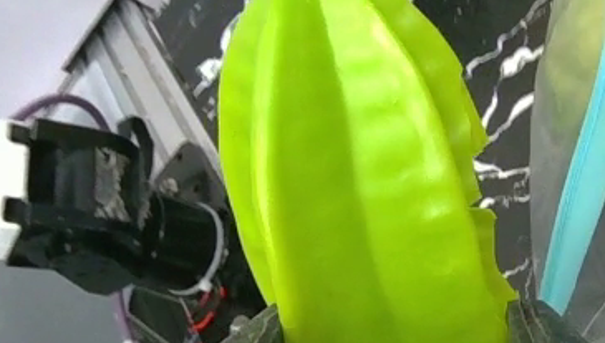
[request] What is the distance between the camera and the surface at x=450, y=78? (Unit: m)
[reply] ~0.132 m
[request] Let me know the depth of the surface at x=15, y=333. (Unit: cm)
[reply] ~69.4 cm
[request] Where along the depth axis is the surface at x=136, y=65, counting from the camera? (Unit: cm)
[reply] ~69.5 cm
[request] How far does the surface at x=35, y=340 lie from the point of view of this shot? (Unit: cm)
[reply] ~66.8 cm
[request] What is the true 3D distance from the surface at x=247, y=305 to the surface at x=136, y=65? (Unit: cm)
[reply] ~29.4 cm
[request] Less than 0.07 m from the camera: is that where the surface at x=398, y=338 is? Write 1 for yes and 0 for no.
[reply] 0
